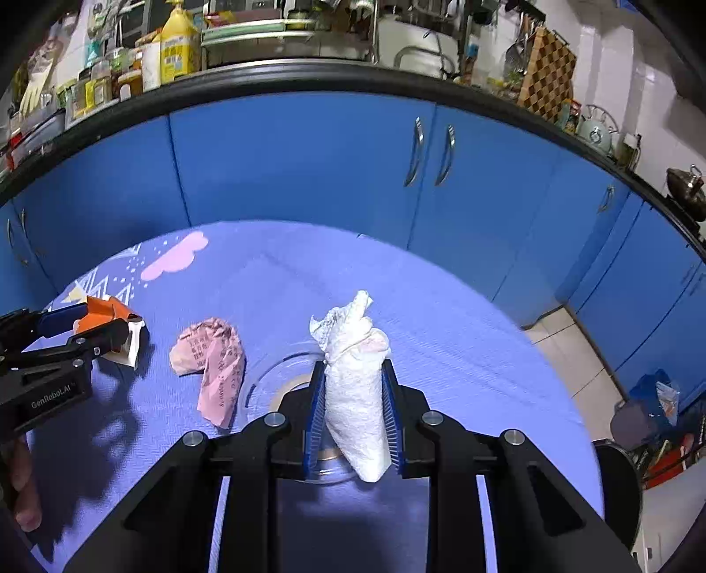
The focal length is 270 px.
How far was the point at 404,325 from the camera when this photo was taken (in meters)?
0.205

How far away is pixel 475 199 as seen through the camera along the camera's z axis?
462 mm

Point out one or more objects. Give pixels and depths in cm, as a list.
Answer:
- white tissue (358,388): 10.8 cm
- tiled floor (569,357): 90.1 cm

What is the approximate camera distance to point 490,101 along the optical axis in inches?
12.53

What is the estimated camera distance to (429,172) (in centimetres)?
39.8

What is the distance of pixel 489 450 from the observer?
0.209 feet

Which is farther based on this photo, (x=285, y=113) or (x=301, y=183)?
(x=301, y=183)

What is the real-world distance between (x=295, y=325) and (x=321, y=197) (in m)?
0.252

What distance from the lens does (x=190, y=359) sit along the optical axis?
0.502ft

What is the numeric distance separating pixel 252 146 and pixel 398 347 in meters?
0.303

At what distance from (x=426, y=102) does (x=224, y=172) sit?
0.302 metres

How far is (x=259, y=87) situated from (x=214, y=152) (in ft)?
0.337

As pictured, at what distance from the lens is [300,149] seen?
31.9cm

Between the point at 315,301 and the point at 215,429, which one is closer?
the point at 215,429

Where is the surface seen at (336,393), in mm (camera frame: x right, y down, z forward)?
(-7, 39, 107)

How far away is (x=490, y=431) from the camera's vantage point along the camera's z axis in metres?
0.146

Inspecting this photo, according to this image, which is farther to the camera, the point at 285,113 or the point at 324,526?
the point at 285,113

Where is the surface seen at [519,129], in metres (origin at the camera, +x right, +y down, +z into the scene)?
(0.314, -0.321, 0.362)
